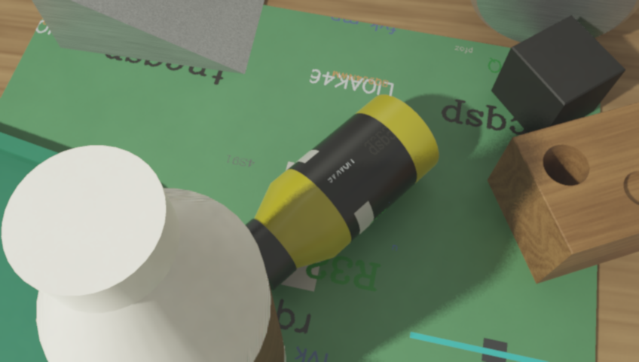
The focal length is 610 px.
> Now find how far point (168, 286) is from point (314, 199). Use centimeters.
13.1
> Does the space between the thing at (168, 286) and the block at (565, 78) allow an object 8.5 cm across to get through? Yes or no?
Yes
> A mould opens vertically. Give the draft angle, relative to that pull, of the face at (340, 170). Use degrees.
88
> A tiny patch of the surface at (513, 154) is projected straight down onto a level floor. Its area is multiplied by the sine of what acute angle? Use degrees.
0
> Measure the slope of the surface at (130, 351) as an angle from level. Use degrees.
64
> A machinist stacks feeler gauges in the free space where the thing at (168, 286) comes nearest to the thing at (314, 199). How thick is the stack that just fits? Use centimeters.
0.7
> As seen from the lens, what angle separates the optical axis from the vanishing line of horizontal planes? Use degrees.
65
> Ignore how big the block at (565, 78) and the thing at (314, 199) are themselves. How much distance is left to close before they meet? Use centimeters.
6.0
